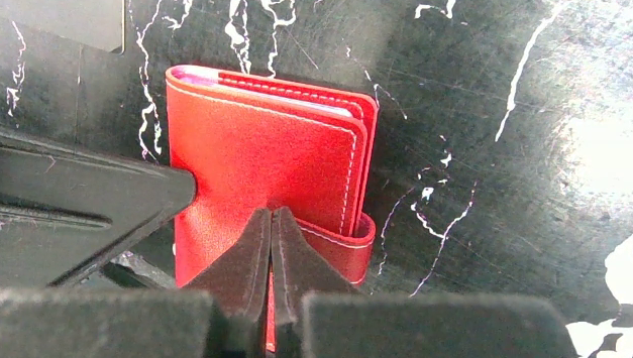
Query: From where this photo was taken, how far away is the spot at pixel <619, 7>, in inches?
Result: 4.4 inches
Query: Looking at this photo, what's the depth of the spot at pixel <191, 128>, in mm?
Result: 155 millimeters
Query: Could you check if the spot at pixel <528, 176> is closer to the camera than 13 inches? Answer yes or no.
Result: yes
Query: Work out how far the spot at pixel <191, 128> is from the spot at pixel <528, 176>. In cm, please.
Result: 11.1 centimeters
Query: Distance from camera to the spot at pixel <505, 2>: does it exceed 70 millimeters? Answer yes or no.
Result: yes
